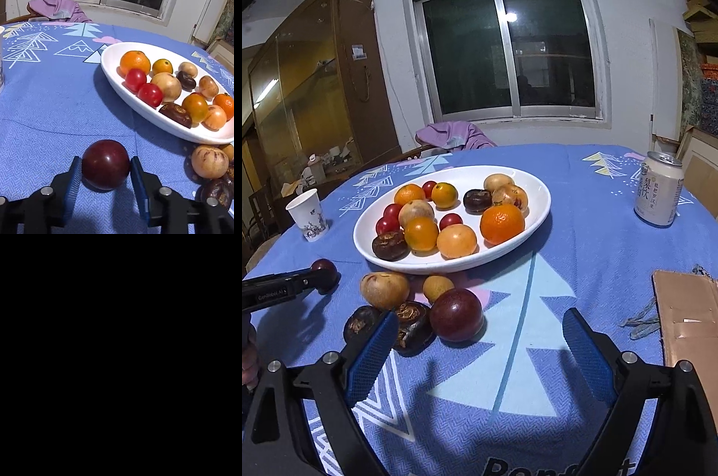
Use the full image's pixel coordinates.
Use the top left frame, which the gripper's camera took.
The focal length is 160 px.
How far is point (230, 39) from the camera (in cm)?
105.3
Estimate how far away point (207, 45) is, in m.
1.229
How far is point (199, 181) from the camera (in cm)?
14.6
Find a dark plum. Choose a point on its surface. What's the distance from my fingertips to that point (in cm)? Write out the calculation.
Where the fingertips would meet: pixel (105, 163), depth ≈ 13.1 cm
Dark plum: pixel (105, 164), depth ≈ 10.0 cm
Ahead = object depth - fingertip depth = 10.0 - 13.1 = -3.1 cm
Right of the fingertips ≈ 0.0 cm
Down from the fingertips ≈ -0.7 cm
Total distance = sqrt(ahead^2 + right^2 + down^2) = sqrt((-3.1)^2 + 0.0^2 + (-0.7)^2) = 3.2 cm
